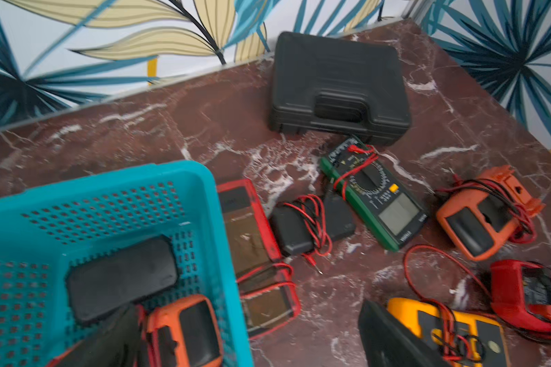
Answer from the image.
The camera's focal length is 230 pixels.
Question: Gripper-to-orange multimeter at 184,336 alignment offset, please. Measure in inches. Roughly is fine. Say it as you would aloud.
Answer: Three inches to the left, then six inches down

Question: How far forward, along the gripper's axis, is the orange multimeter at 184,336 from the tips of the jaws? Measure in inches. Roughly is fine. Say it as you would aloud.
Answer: Three inches

